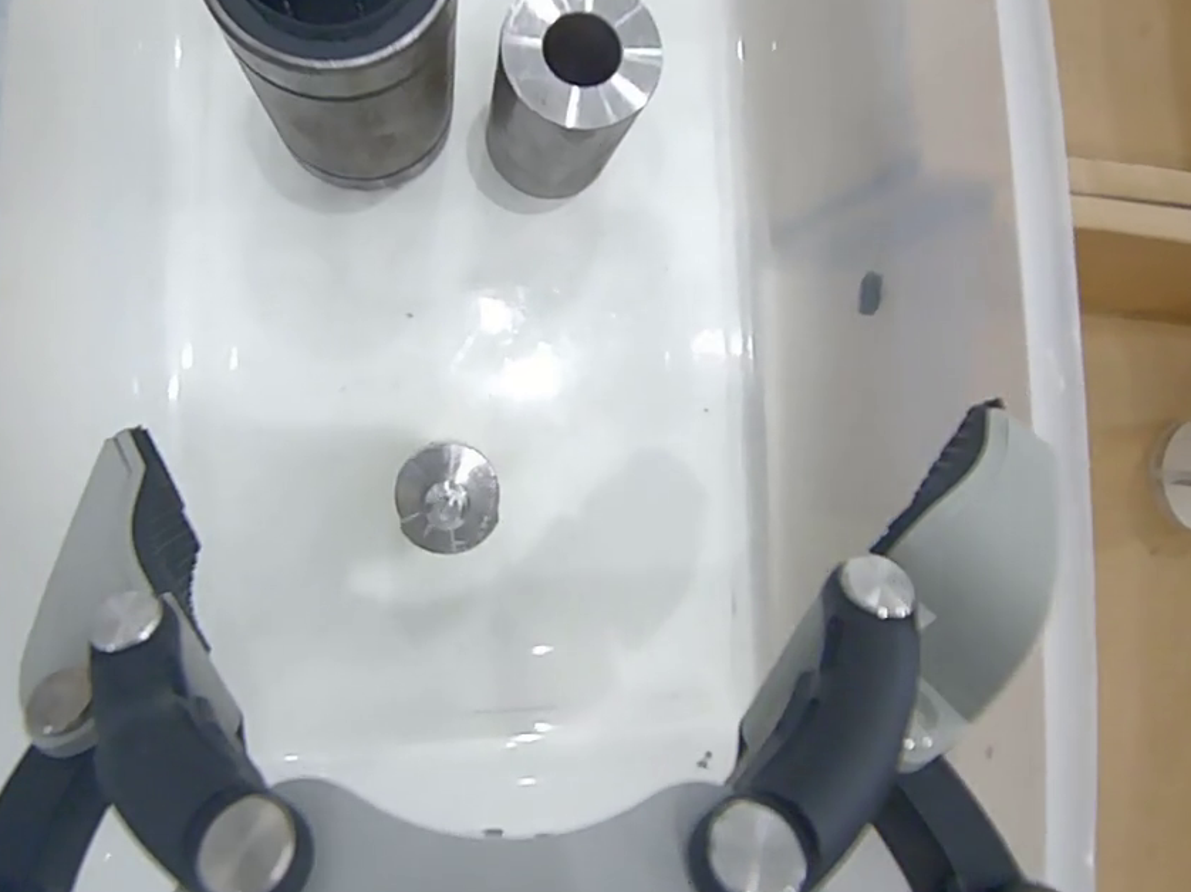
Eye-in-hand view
1. Would you mind estimating how wide the small metal plug at [449, 500] is? A rough figure will do. Spell it out.
two centimetres
2. What distance is the small metal plug at [449, 500] from the camera at? A rough figure will do. Spell it out.
fifteen centimetres
